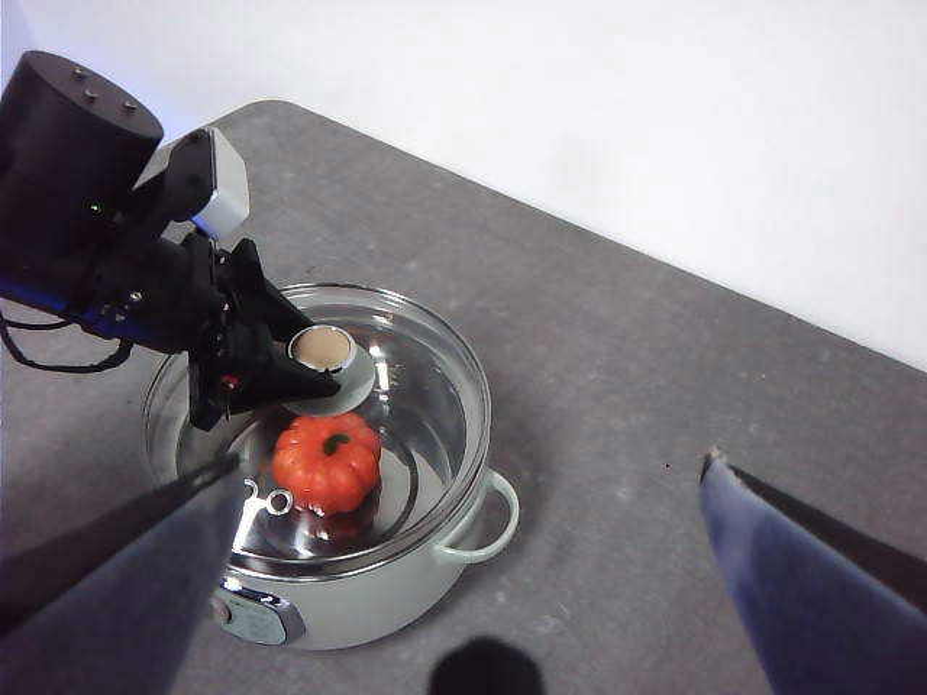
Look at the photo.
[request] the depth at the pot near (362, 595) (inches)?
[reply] 16.3 inches
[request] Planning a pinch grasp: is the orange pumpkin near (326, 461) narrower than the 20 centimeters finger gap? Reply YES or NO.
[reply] YES
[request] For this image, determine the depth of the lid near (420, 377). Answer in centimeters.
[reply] 54.1 centimeters
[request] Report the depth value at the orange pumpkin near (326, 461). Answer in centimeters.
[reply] 47.2 centimeters
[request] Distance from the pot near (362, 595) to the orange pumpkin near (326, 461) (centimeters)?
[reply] 10.2 centimeters
